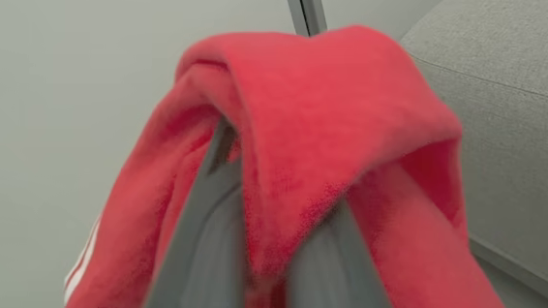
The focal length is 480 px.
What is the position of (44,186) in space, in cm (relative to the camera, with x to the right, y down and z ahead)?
(-29.6, 4.1, 62.7)

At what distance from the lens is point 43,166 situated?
0.62 m

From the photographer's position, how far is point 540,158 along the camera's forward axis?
0.45 meters

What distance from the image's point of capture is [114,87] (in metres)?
0.63

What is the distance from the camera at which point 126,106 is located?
2.148 feet

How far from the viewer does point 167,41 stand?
65.4 cm

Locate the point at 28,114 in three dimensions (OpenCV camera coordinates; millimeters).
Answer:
(-298, -47, 576)

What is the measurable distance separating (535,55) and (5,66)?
22.70 inches

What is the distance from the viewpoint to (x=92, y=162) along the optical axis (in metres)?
0.66

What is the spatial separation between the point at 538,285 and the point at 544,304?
4.13 inches

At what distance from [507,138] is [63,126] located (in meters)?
0.52

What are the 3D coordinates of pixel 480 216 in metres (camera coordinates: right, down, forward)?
(0.235, 0.069, 0.555)

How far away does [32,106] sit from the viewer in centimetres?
57.5

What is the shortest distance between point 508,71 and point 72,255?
1.990 ft

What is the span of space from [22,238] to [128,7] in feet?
1.08

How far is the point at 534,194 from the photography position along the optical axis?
18.61 inches

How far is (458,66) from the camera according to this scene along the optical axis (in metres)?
0.51

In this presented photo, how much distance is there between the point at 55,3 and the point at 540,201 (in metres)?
0.57
